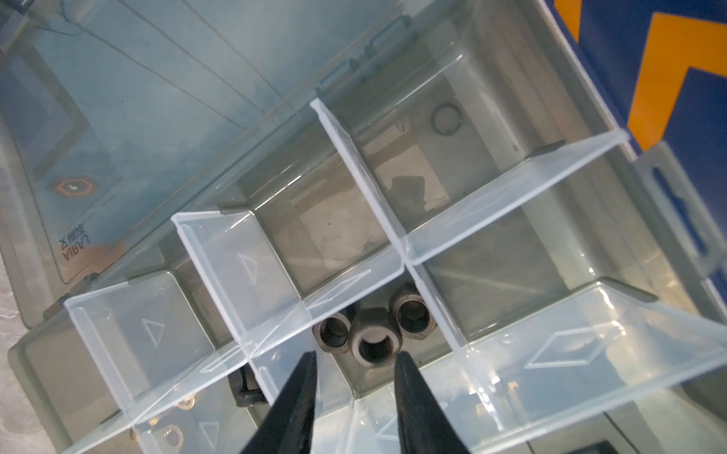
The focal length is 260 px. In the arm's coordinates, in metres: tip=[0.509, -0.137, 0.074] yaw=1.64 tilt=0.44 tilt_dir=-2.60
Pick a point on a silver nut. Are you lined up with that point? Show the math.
Silver nut: at (410, 311)
Spot straight below the gripper: (366, 323)
Gap right in the image ≈ 0.021 m
Gap up in the image ≈ 0.002 m
Image right, in the arm's axes = (cos(yaw), sin(yaw)) = (cos(1.64), sin(1.64)) = (-0.069, 0.998)
Image up, in the arm's axes = (-sin(yaw), cos(yaw)) = (-0.998, -0.069)
Move = gap right * image right + gap up * image up = 0.021 * (-0.069, 0.998) + 0.002 * (-0.998, -0.069) = (-0.003, 0.021) m
Goal = tip + move = (0.509, -0.137) + (-0.003, 0.021) = (0.506, -0.116) m
Length of the move = sqrt((-0.003)^2 + 0.021^2) = 0.021 m
Lined up (within 0.02 m)? 0.021 >= 0.02, so no
